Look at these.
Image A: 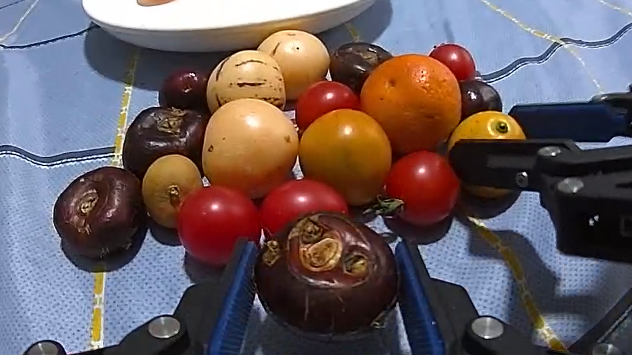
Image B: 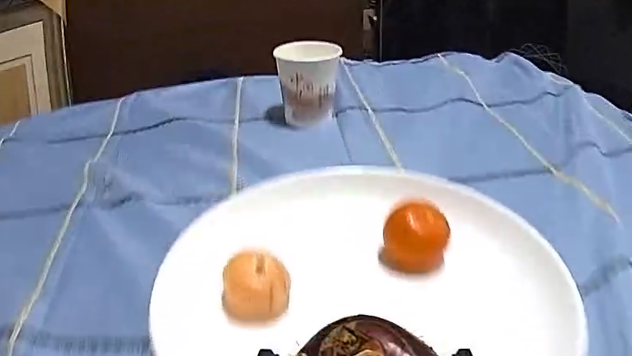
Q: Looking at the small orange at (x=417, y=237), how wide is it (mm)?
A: 44 millimetres
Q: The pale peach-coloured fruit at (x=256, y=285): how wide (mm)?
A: 40 millimetres
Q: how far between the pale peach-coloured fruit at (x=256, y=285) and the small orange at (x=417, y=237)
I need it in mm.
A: 108 millimetres
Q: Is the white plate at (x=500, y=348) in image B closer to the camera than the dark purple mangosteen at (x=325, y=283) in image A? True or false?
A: false
